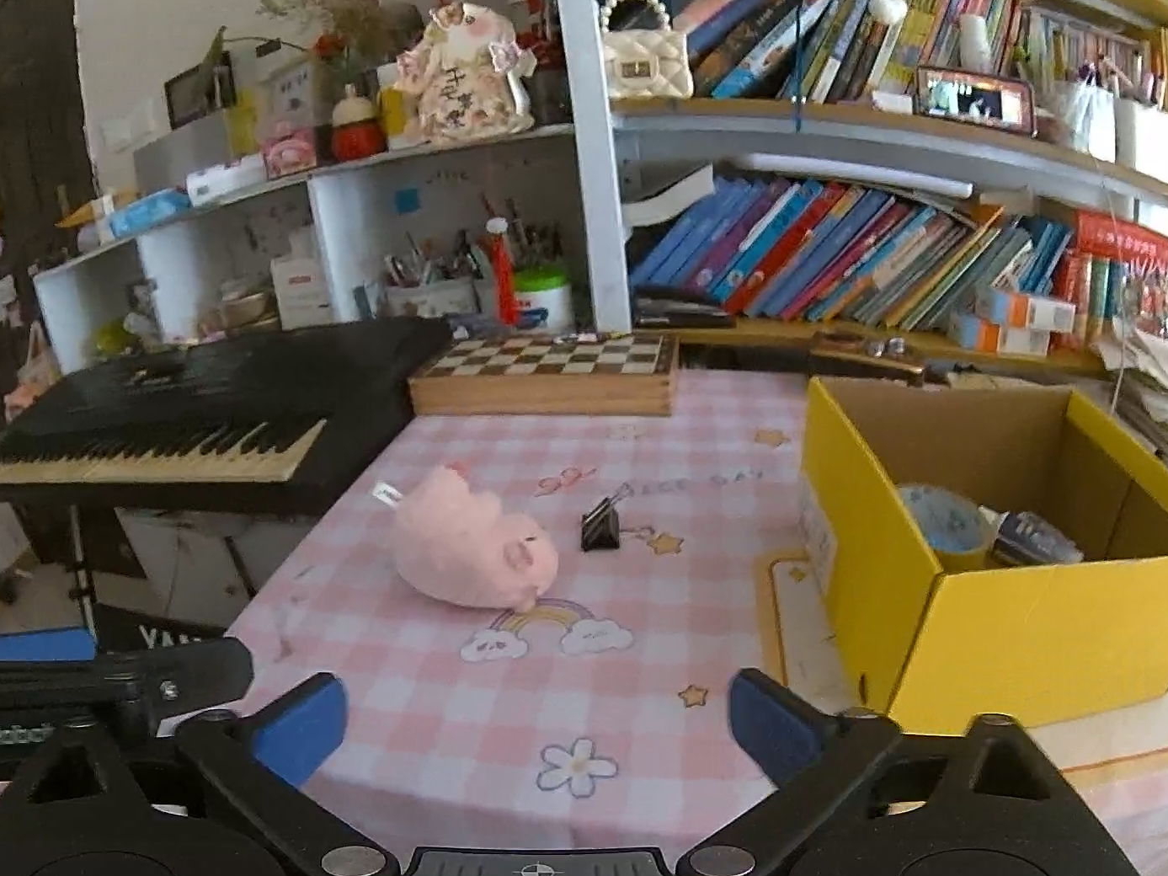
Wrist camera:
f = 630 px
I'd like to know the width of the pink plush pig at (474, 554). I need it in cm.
About 7.4 centimeters.
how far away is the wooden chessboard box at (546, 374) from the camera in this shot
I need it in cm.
About 62.3 centimeters.
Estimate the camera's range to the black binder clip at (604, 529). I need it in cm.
About 44.2 centimeters.
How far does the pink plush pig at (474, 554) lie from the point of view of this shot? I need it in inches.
About 14.5 inches.
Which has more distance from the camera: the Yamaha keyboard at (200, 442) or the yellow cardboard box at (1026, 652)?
The Yamaha keyboard.
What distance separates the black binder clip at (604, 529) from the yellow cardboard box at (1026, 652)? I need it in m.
About 0.289 meters.
